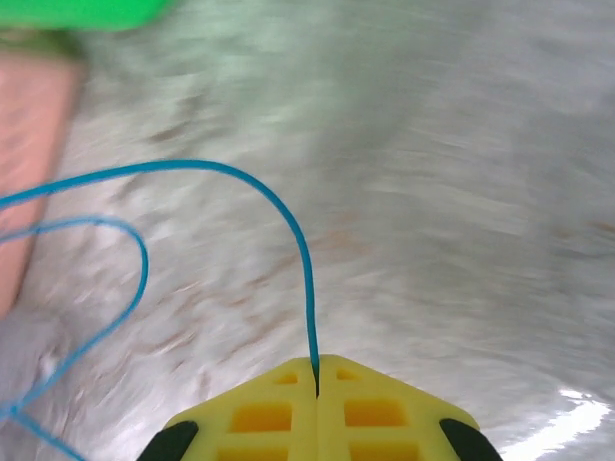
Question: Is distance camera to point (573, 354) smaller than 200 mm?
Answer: yes

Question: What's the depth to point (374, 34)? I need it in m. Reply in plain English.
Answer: Point (374, 34) sits 0.108 m from the camera.

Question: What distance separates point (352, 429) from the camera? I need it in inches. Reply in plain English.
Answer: The range from the camera to point (352, 429) is 2.4 in.

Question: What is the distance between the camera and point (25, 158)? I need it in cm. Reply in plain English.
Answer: Point (25, 158) appears at a camera distance of 19.3 cm.

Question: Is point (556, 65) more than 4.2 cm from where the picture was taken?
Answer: yes

